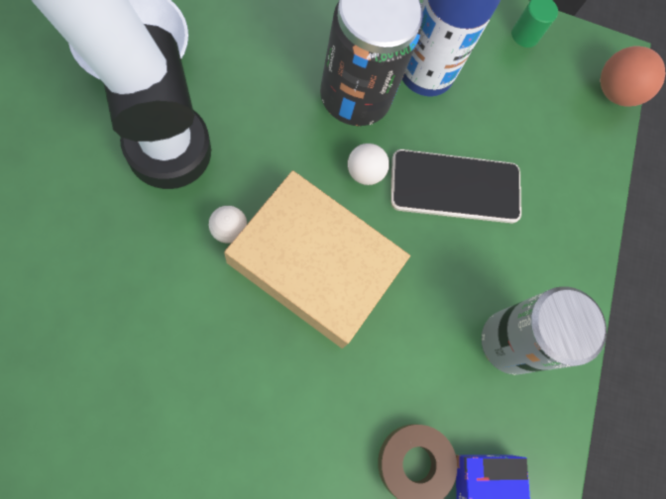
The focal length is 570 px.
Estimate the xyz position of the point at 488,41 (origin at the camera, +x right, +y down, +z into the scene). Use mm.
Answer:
(186, -251, 685)

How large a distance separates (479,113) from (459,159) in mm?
71

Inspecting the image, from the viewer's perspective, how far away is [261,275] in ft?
1.739

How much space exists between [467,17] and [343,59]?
12.0 centimetres

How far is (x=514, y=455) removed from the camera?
1.778 ft

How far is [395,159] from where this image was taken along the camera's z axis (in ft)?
2.026

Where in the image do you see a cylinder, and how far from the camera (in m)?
[534, 22], 0.648 m

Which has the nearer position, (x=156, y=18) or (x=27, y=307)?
(x=27, y=307)

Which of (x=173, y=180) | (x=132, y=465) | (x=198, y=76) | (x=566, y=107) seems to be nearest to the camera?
(x=132, y=465)

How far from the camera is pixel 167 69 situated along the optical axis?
1.488 feet

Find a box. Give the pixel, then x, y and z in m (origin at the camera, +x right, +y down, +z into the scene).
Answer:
[316,258], at (-0.015, 0.009, 0.541)

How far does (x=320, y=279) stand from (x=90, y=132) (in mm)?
287

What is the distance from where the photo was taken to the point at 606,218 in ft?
2.093

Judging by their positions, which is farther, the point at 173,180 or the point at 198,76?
the point at 198,76

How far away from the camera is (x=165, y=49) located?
460 mm

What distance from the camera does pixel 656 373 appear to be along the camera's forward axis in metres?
1.241

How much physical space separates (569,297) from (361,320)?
0.182m

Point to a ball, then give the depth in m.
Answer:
[632, 76], 0.626 m

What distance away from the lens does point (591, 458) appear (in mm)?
1173

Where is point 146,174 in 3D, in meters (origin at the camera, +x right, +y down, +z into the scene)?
(-0.181, -0.072, 0.555)
